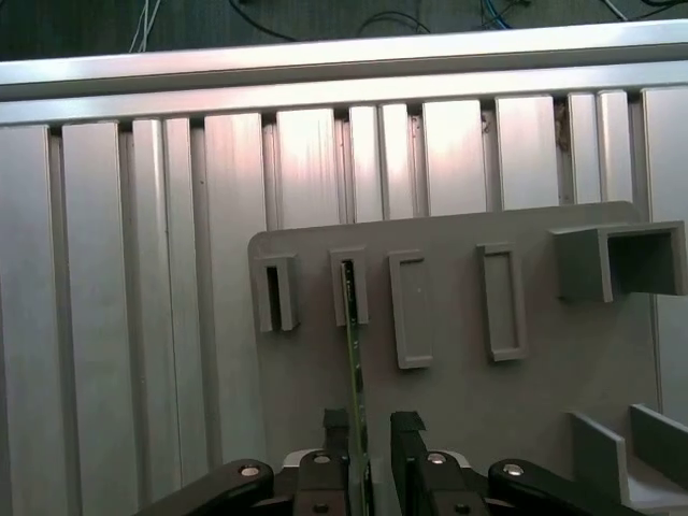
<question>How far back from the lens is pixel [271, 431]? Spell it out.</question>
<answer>two hundred twenty-three millimetres</answer>
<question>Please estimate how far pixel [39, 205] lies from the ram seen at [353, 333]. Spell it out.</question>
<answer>one hundred eighty-seven millimetres</answer>
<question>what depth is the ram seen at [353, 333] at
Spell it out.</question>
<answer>two hundred five millimetres</answer>
